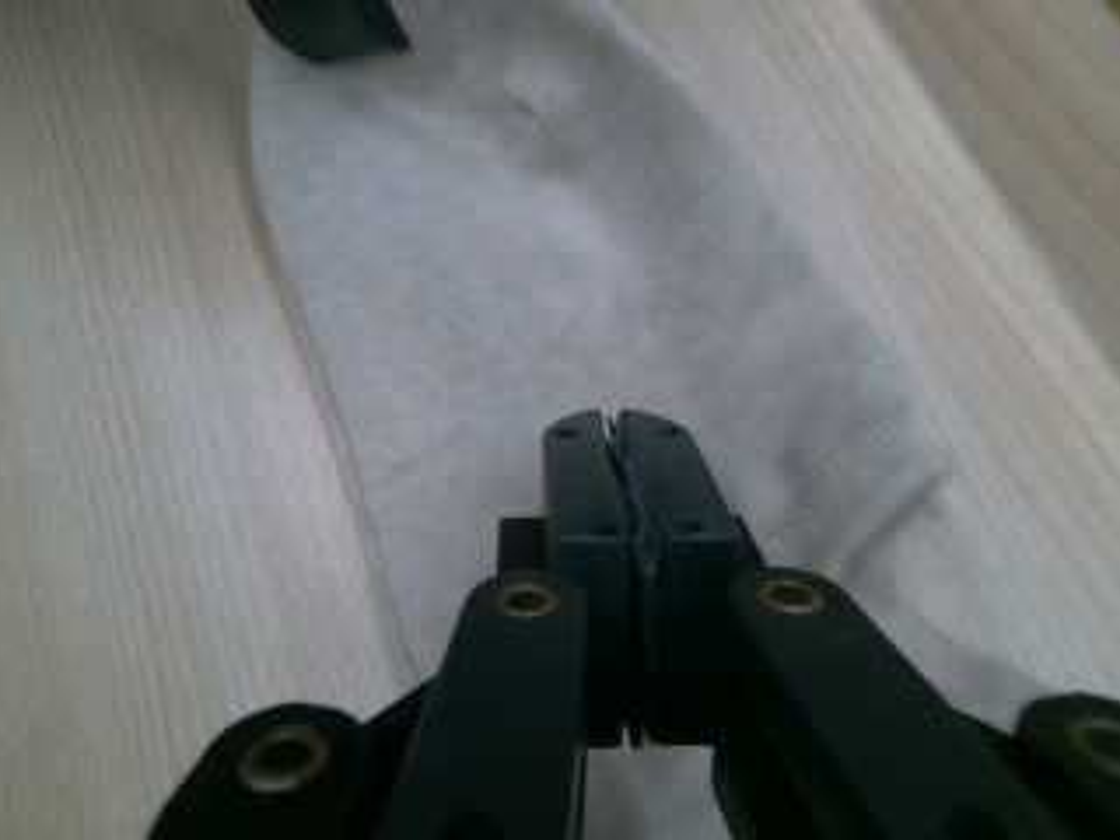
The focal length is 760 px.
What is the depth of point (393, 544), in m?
0.124
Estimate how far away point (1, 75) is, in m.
0.155
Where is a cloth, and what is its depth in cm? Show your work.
Pixel: (547, 267)
Opposite edges: (326, 375), (791, 234)
Size in pixels = √((791 − 326)² + (375 − 234)²) = 486 px
Actual size ≈ 8.7 cm
Distance from the camera = focal length × actual size / size in pixels = 760 × 8.7 / 486 = 13.6 cm
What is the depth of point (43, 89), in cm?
15.4
